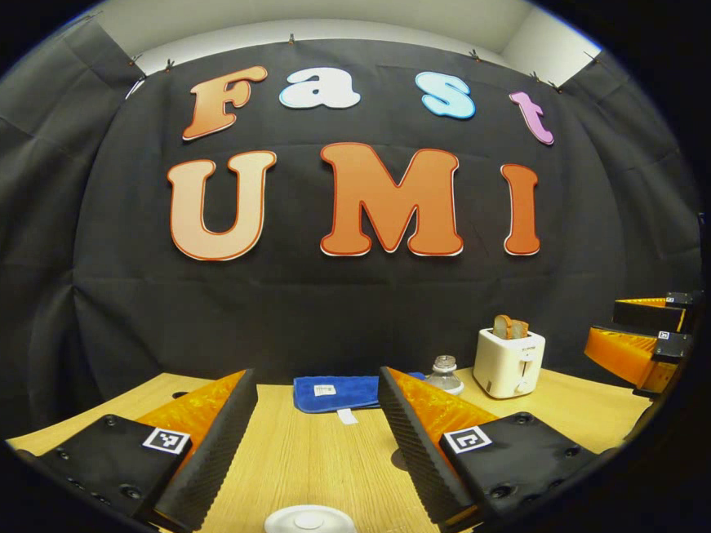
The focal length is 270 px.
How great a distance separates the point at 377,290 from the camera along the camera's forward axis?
0.64m

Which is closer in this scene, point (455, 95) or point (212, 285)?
point (212, 285)

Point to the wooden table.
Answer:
[314, 462]

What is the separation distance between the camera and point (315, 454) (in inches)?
13.45

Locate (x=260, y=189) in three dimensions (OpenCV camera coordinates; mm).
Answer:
(-232, -220, 596)

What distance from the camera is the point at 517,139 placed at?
0.64 metres

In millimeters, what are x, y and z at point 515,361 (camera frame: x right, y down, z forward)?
(359, 232, 458)

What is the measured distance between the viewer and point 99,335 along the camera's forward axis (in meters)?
0.45

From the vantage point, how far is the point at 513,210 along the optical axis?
0.63 metres

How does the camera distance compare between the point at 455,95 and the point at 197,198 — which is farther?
the point at 455,95

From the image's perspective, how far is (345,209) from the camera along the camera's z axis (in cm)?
62.2

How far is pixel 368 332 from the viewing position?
642 mm

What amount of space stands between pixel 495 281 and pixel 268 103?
0.85m

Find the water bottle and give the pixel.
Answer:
[444, 374]

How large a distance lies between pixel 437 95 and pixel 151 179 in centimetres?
98.3

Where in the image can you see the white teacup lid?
(309,526)

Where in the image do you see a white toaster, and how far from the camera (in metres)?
(509,361), 0.465 metres

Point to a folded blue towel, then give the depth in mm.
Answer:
[335,392], 564 mm

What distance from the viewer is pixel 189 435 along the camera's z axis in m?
0.06

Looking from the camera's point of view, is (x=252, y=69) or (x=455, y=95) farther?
(x=455, y=95)

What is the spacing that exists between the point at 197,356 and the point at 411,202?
0.73 m

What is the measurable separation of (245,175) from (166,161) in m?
0.28
